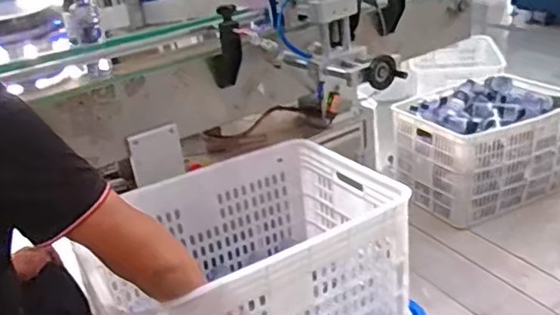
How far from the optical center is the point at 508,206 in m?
2.18

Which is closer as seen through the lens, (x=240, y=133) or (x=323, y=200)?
(x=323, y=200)

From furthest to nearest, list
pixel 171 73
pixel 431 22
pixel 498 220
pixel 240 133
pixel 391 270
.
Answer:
pixel 498 220
pixel 431 22
pixel 240 133
pixel 171 73
pixel 391 270

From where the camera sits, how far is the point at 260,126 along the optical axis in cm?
172.9

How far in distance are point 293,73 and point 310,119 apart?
17.5 cm

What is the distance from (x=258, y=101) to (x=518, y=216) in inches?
45.89

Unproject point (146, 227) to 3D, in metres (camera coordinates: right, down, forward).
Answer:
(-0.182, 0.096, 0.789)

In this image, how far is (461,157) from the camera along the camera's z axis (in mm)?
2021

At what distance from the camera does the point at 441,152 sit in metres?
2.09

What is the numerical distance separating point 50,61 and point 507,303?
1436mm

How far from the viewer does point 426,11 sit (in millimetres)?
1863

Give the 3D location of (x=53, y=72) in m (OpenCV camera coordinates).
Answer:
(-0.509, -0.190, 1.314)

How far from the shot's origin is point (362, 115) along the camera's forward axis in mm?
1722

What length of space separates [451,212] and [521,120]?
0.42m

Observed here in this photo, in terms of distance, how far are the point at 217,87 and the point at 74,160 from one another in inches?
28.78

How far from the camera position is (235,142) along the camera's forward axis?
1.67 metres

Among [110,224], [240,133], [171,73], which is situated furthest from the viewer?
[240,133]

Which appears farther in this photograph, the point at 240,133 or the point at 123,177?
the point at 240,133

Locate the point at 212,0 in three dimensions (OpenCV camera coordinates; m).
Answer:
(-0.181, -0.422, 1.584)

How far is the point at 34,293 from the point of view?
1.18 metres

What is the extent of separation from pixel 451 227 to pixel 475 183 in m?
0.18

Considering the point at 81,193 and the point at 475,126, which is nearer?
the point at 81,193

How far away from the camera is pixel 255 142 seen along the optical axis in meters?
1.69
